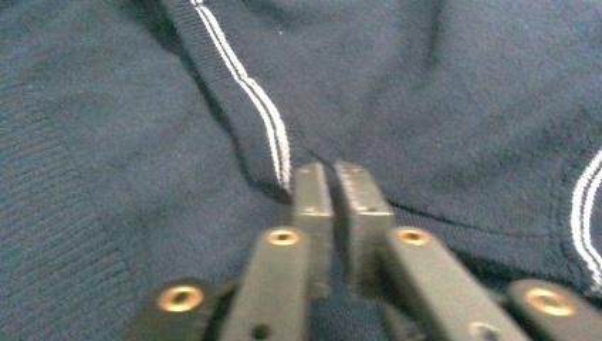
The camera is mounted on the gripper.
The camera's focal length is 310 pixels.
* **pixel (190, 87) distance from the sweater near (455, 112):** 13 cm.
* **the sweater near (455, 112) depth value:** 13 cm.
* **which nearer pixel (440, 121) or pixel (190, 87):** Pixel (440, 121).
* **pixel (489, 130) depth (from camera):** 12 cm.
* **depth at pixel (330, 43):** 17 cm.
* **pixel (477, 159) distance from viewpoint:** 11 cm.
